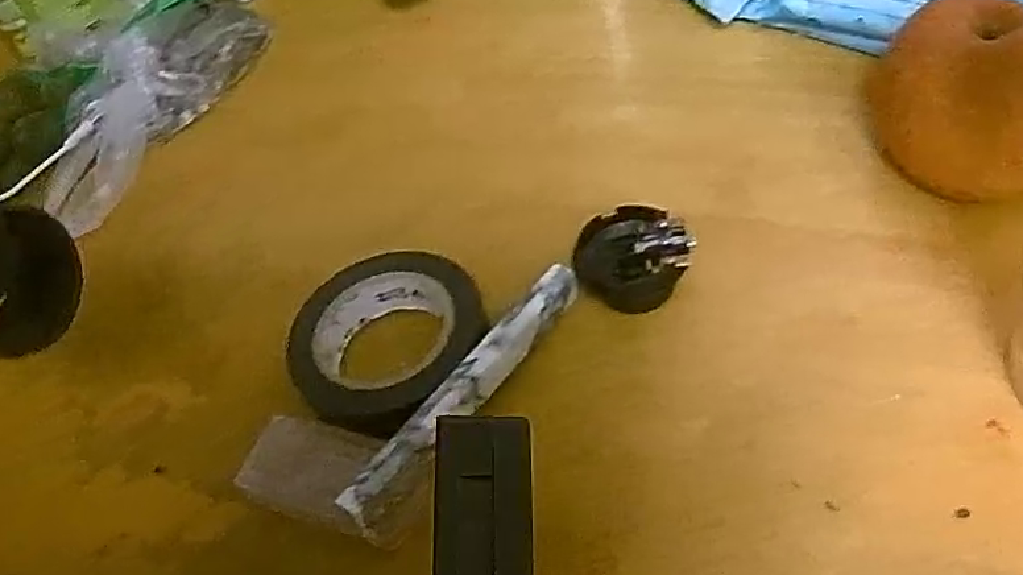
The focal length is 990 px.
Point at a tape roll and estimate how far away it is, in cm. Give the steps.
Location: (393, 282)
Endpoints: (312, 406), (452, 261)
Apparent size = √((452 - 312)² + (406 - 261)²) = 202 px
Actual size ≈ 7.4 cm
Depth = focal length × actual size / apparent size = 990 × 7.4 / 202 = 36.3 cm
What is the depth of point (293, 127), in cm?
46.9
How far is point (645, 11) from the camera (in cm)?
45.9
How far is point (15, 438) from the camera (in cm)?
39.5
